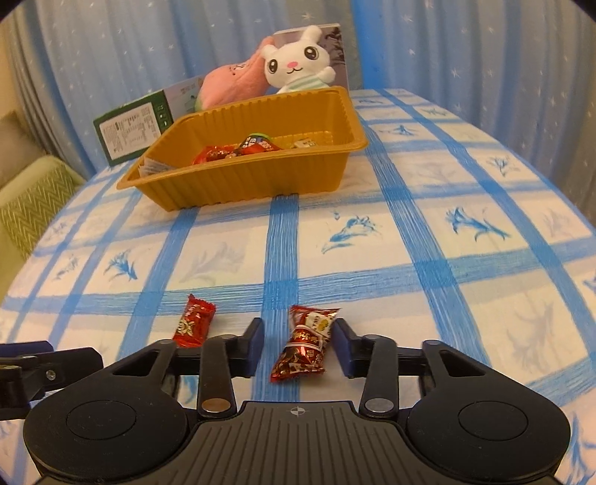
I'd like the distance from the camera to pixel (x=143, y=78).
Answer:
72.2cm
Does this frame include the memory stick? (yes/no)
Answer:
no
small red candy visible? (yes/no)
Answer:
yes
